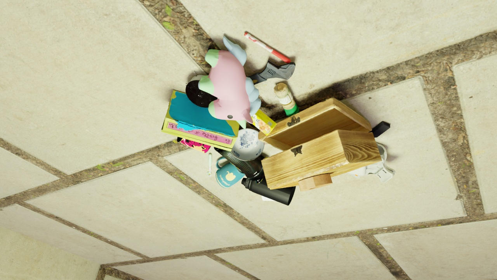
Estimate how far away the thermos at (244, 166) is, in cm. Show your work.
Edge pixels: (214, 149), (263, 158)
True size across the line of sight ~ 17.4 cm
Apparent size = sqrt((263 - 214)**2 + (158 - 149)**2) = 50 px
Focal length ~ 360 px
Distance = focal length * true size / apparent size = 360 * 17.4 / 50 = 125.3 cm
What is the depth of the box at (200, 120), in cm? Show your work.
Edge pixels: (167, 110), (238, 134)
True size across the line of sight ~ 22.6 cm
Apparent size = sqrt((238 - 167)**2 + (134 - 110)**2) = 75 px
Distance = focal length * true size / apparent size = 360 * 22.6 / 75 = 108.5 cm
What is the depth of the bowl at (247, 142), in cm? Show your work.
Edge pixels: (255, 130), (243, 160)
True size across the line of sight ~ 10.8 cm
Apparent size = sqrt((255 - 243)**2 + (160 - 130)**2) = 32 px
Distance = focal length * true size / apparent size = 360 * 10.8 / 32 = 121.5 cm
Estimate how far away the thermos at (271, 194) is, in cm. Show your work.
Edge pixels: (242, 179), (292, 196)
True size across the line of sight ~ 20.3 cm
Apparent size = sqrt((292 - 242)**2 + (196 - 179)**2) = 53 px
Distance = focal length * true size / apparent size = 360 * 20.3 / 53 = 137.9 cm
